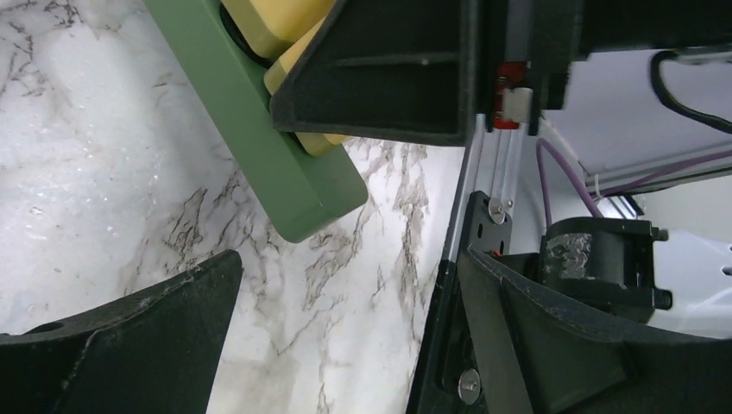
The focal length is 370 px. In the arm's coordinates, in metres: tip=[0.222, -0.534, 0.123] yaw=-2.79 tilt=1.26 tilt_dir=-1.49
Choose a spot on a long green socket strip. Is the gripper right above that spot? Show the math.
Long green socket strip: at (308, 189)
Spot straight below the gripper: (245, 280)
Gap right in the picture ≈ -0.015 m (measured parallel to the ground, though from here the point appears right of the landing spot)
Gap up in the picture ≈ 0.029 m
Picture right, in the arm's axes = (cos(yaw), sin(yaw)) = (cos(-2.79), sin(-2.79)) = (-0.939, -0.344)
Picture up, in the arm's axes = (-sin(yaw), cos(yaw)) = (0.344, -0.939)
Move = gap right × picture right + gap up × picture up = -0.015 × (-0.939, -0.344) + 0.029 × (0.344, -0.939) = (0.024, -0.022) m
Goal = tip + move = (0.222, -0.534) + (0.024, -0.022) = (0.246, -0.556) m
Distance to move = √(0.024² + (-0.022)²) = 0.033 m
Lined up (within 0.02 m)? 0.033 ≥ 0.02, so no
